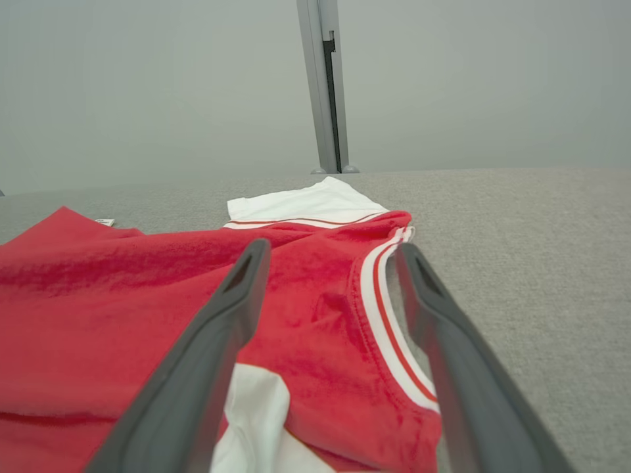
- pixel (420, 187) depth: 13 in
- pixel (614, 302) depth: 7 in
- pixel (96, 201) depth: 17 in
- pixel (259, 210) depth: 12 in
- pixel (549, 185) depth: 12 in
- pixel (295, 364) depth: 7 in
